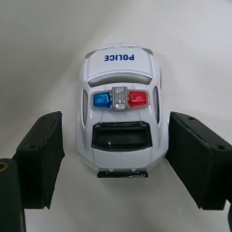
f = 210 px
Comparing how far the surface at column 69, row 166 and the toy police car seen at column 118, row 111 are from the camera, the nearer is the toy police car seen at column 118, row 111.
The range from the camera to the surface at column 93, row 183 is 112 mm.
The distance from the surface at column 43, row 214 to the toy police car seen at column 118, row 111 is 72 mm.
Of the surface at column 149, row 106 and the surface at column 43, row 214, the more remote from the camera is the surface at column 43, row 214.
